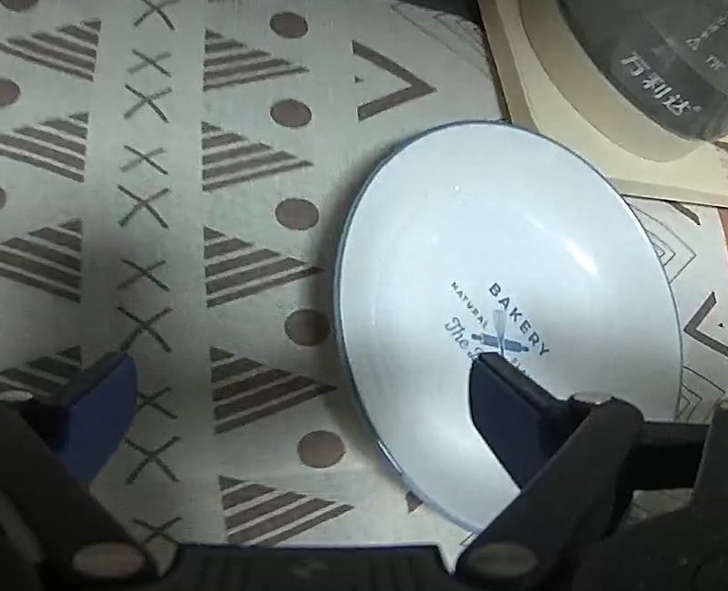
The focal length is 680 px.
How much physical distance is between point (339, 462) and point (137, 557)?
0.605 feet

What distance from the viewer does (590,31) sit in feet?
0.95

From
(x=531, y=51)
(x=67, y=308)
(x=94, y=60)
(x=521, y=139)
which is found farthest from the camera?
(x=531, y=51)

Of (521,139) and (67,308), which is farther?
(521,139)

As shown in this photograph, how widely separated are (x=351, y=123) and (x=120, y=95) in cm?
10.1

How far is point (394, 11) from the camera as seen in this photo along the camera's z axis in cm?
31.6

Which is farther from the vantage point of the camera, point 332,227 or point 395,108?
point 395,108

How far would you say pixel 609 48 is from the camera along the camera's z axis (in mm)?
286

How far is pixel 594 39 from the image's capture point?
28.9cm

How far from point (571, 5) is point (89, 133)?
0.751 feet

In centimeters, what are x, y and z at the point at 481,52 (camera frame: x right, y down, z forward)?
(6.4, -12.7, 33.8)

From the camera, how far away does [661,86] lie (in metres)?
0.28

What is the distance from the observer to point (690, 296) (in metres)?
0.36

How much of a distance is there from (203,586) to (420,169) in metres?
0.22

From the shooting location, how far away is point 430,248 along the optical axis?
276 millimetres

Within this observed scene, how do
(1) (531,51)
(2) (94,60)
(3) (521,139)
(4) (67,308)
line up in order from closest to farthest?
(4) (67,308), (2) (94,60), (3) (521,139), (1) (531,51)

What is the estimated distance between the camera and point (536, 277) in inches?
11.82

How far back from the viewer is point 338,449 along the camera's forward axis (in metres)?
0.25

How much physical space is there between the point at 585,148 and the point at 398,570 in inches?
11.59

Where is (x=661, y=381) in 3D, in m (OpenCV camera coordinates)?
(0.137, 0.043, 0.289)

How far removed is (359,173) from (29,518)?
23.2 cm

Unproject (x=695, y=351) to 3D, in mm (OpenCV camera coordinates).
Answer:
(187, 37, 347)

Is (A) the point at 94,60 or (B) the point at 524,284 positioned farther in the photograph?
(B) the point at 524,284
